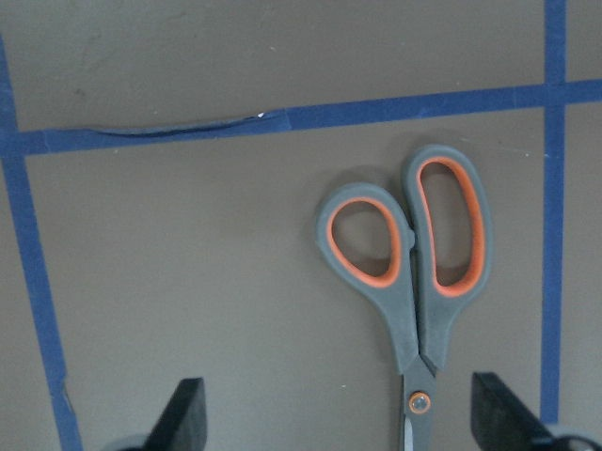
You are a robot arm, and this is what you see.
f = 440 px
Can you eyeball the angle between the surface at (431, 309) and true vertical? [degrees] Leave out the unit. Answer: 88
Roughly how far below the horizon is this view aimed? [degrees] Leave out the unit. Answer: 79
